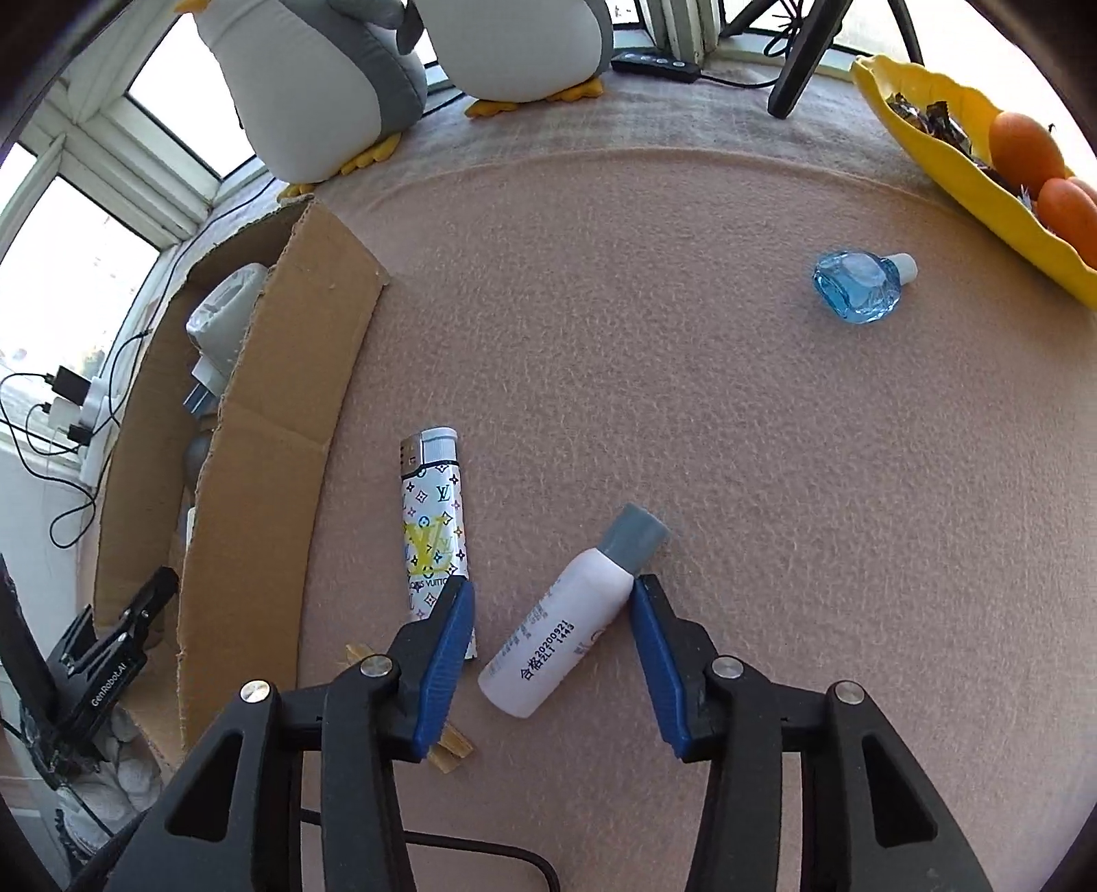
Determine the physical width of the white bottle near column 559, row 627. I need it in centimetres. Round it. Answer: 2 cm
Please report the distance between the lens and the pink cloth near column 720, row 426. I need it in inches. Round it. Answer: 5 in
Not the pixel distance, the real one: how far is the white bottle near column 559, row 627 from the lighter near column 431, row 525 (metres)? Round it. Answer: 0.06 m
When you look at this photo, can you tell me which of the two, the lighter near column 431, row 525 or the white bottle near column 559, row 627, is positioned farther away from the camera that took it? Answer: the lighter
